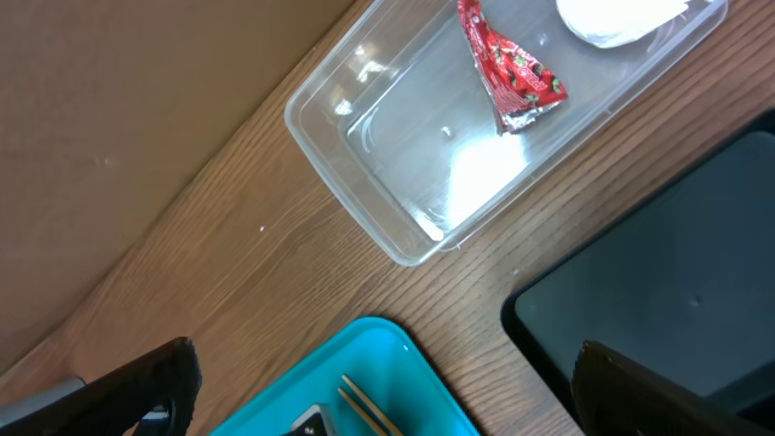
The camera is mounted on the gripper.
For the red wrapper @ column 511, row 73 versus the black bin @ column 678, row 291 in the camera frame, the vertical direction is up.
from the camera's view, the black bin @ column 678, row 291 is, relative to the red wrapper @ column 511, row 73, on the right.
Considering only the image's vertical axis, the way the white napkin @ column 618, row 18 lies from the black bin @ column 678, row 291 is up.
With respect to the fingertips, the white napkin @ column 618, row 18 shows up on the right side of the frame.
